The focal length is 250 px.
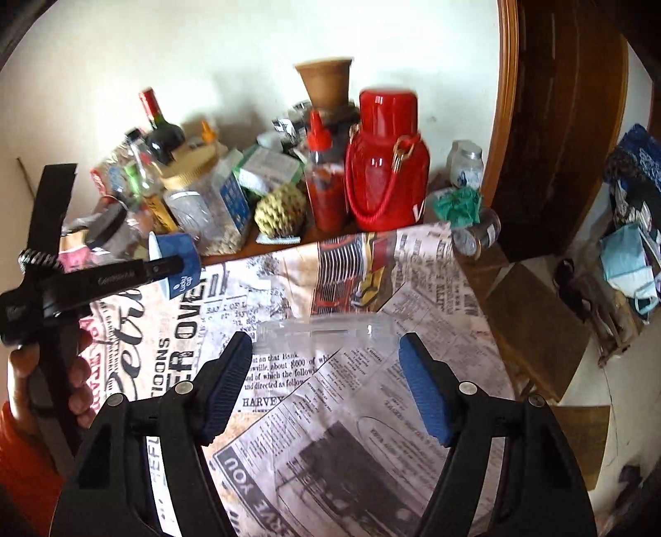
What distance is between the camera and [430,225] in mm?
322

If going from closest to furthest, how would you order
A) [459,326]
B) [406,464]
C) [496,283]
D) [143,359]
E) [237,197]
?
[406,464]
[459,326]
[143,359]
[237,197]
[496,283]

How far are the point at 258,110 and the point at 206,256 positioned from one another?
372 mm

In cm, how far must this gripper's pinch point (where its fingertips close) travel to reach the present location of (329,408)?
14.6

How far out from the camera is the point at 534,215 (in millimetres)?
1173

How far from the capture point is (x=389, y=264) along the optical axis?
1.094 feet

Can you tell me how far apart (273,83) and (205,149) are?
0.893 feet

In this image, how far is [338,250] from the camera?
35.9cm

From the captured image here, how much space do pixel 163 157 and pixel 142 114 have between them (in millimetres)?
268

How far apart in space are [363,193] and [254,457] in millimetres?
338

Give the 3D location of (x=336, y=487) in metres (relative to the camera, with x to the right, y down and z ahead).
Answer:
(0.013, 0.205, 0.180)

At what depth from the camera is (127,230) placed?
0.314m

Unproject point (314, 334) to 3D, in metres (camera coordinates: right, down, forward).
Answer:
(-0.010, 0.070, 0.289)

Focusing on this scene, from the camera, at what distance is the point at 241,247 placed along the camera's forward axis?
0.408 metres

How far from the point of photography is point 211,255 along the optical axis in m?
0.406

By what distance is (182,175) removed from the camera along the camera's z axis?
0.302 metres

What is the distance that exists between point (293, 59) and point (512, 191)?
4.488ft

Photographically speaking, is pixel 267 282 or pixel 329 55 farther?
pixel 329 55

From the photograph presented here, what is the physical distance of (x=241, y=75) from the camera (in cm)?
42.3

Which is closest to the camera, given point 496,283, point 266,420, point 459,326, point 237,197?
point 266,420

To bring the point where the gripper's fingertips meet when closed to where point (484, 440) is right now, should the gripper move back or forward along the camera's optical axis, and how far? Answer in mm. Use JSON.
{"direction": "back", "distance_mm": 81}

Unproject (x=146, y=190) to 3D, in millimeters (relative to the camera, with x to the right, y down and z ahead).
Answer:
(-319, -151, 364)

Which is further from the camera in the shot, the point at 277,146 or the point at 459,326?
the point at 277,146

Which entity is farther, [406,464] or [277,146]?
[277,146]

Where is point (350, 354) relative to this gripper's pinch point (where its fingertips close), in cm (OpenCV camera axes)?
(2.9, 5.2, 13.8)

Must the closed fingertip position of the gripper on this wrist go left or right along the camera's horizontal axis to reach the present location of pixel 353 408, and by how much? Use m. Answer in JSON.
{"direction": "right", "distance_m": 0.030}

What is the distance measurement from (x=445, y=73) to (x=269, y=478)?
820 mm
